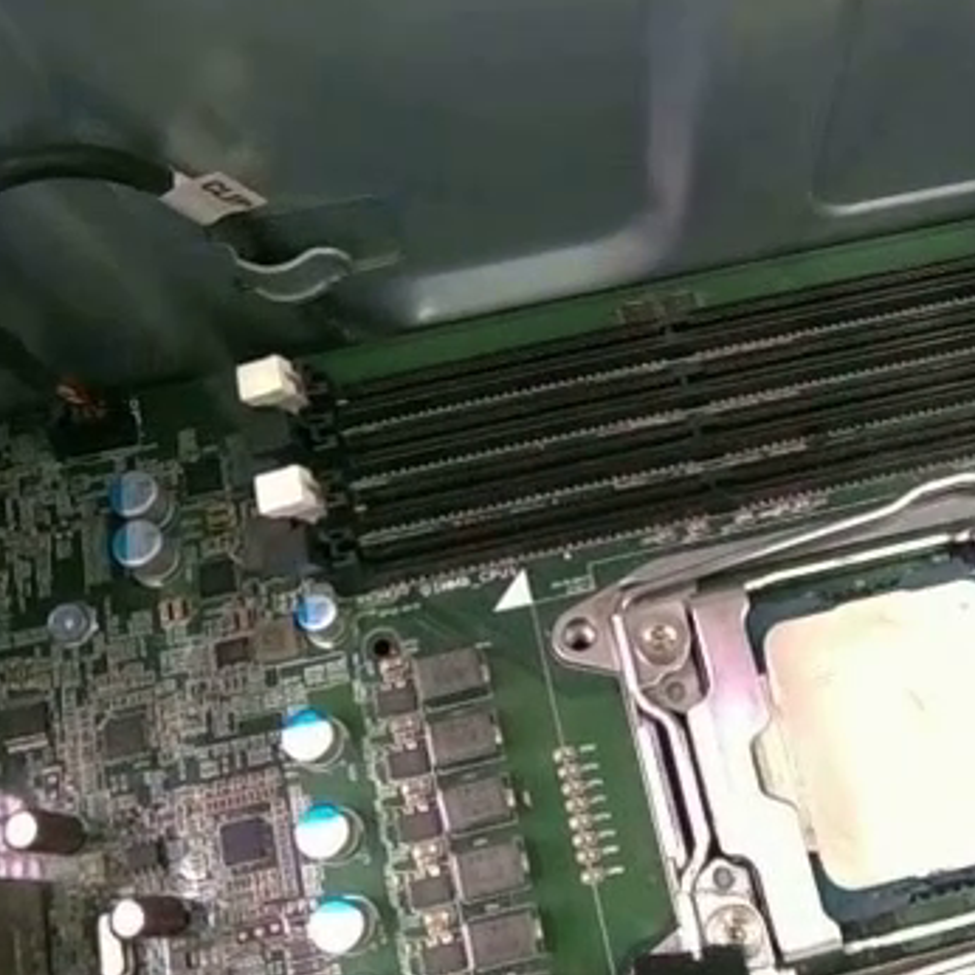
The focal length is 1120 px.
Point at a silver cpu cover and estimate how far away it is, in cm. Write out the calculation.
Pixel: (897, 694)
Opposite edges: (847, 518), (972, 968)
Size in the image = √((972 - 847)² + (968 - 518)²) = 467 px
True size ≈ 7.4 cm
Depth = focal length × true size / size in the image = 1120 × 7.4 / 467 = 17.7 cm
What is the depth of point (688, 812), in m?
0.17
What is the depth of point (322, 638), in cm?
18.2
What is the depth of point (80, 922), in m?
0.17
